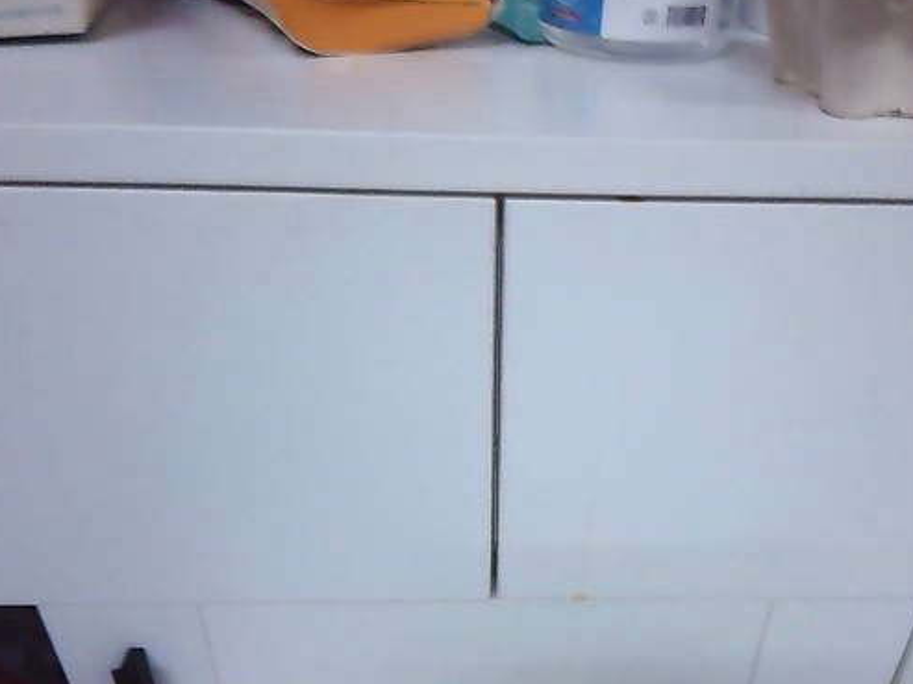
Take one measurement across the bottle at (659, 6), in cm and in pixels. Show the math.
True size ≈ 7.7 cm
Edges: (539, 6), (728, 6)
Apparent size = 728 - 539 = 189 px
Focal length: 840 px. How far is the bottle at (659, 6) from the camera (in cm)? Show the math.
Depth = focal length × true size / apparent size = 840 × 7.7 / 189 = 34.2 cm
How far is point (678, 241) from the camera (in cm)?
27.8
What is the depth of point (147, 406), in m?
0.306
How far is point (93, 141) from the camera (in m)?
0.255
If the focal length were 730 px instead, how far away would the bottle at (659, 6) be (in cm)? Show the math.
Depth = focal length × true size / apparent size = 730 × 7.7 / 189 = 29.7 cm
